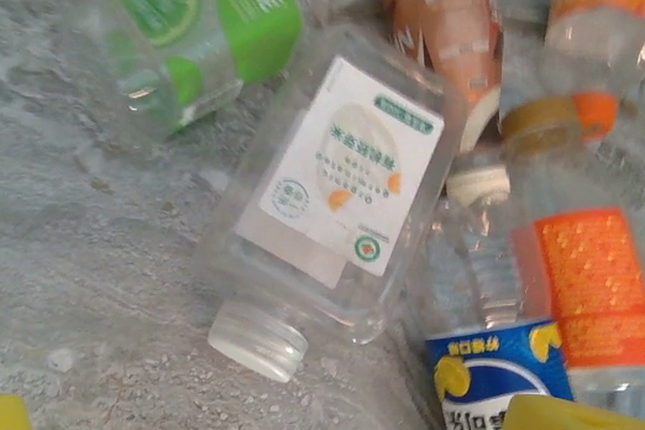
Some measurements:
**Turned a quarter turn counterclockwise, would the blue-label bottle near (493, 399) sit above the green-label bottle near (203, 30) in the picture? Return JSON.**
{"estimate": "yes"}

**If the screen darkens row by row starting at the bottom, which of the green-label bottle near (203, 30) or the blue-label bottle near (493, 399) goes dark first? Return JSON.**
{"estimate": "the blue-label bottle"}

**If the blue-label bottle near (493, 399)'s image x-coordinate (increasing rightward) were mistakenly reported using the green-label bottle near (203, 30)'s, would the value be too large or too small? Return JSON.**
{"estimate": "too small"}

